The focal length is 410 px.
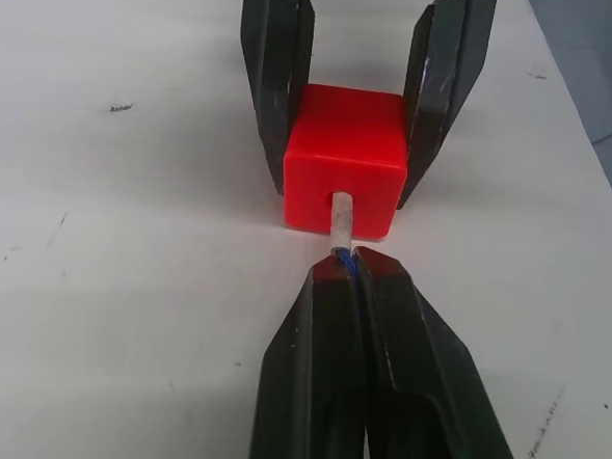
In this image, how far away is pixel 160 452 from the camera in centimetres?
8.3

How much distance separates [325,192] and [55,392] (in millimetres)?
75

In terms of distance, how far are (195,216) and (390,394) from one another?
0.076 m

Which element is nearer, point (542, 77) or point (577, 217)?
point (577, 217)

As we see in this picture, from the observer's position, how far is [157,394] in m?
0.089

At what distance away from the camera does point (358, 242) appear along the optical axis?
11.4 cm

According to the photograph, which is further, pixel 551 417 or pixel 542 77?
pixel 542 77

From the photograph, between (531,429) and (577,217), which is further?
(577,217)

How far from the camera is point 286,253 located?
11.0cm

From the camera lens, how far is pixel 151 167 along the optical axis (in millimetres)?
124

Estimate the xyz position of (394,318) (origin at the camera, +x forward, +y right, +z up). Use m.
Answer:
(0.067, 0.014, -0.015)

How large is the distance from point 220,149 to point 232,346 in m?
0.062

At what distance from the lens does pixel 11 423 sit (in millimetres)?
85

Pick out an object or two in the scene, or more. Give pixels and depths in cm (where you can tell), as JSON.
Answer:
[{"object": "red block", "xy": [345, 162], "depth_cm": 9.5}, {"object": "lace", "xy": [341, 223]}]

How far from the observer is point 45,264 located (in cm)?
10.6

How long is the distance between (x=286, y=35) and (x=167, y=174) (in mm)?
54

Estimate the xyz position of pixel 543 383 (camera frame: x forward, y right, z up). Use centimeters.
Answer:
(9.3, 5.5, -3.6)

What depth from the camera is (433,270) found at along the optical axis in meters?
0.109
